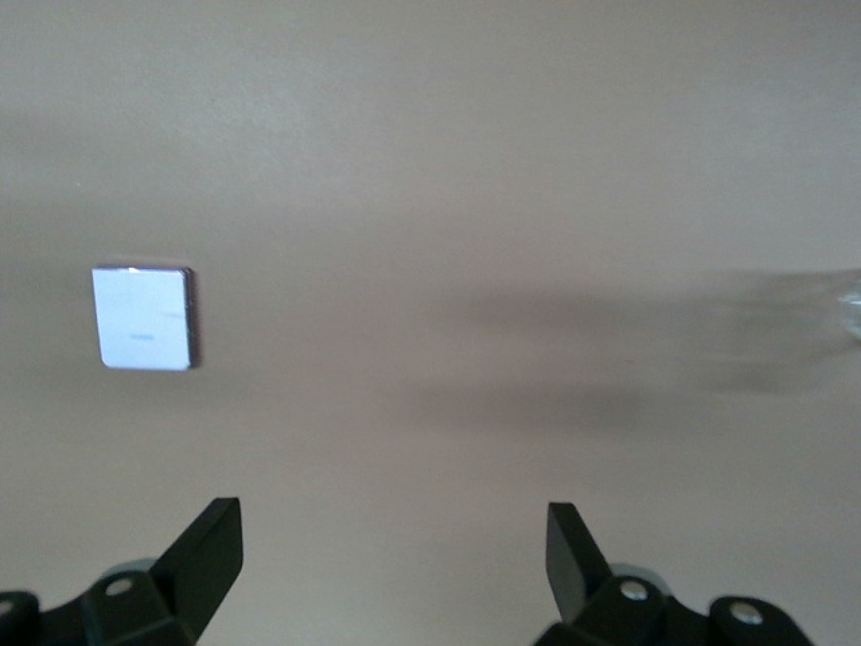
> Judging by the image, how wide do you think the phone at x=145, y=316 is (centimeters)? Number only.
8.6
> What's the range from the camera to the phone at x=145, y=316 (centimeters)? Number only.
43.4
